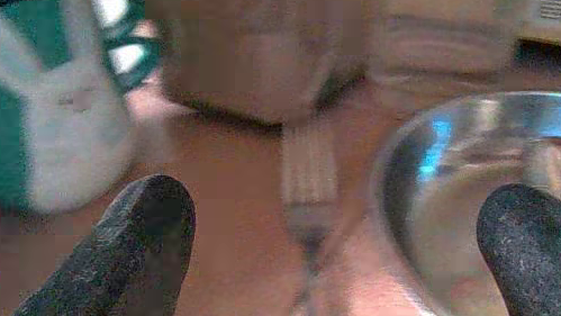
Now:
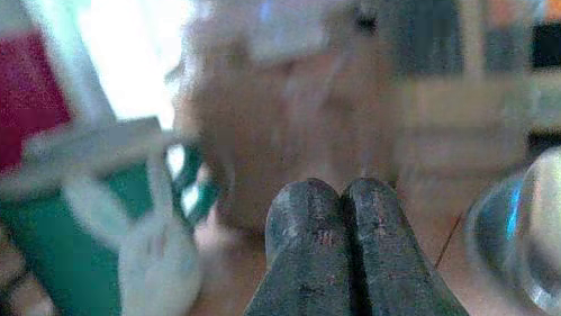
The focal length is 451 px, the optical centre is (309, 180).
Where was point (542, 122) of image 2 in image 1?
[537, 26]
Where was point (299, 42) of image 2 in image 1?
out of view
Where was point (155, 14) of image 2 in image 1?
out of view
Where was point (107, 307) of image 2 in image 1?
[14, 163]
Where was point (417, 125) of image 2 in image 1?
[399, 7]
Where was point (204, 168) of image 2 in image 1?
[148, 21]
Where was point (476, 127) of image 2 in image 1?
[463, 20]
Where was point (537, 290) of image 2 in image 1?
hidden
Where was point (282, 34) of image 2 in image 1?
out of view
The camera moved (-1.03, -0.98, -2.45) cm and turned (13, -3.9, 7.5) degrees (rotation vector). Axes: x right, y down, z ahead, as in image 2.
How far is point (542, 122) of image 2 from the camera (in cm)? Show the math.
In image 1: (537, 26)
Lens distortion: small
With the camera's turn undone = (537, 26) rotated by (-13, 3.9, -7.5) degrees = (547, 101)
Parallax in y = 101 − 122 = -21 px
Pixels from centre = 101 − 180 = -79 px
Depth = (focal length × move down − pixels from centre × move ahead) ÷ parallax = (451 × (-0.98) − (-79) × (-2.45)) ÷ (-21) = (-441.98 − 193.55) ÷ (-21) = -635.53 ÷ (-21) = 30.3 cm
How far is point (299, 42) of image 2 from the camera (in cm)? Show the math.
In image 1: out of view, so can't triangulate
Estimated depth ≈ 22.6 cm
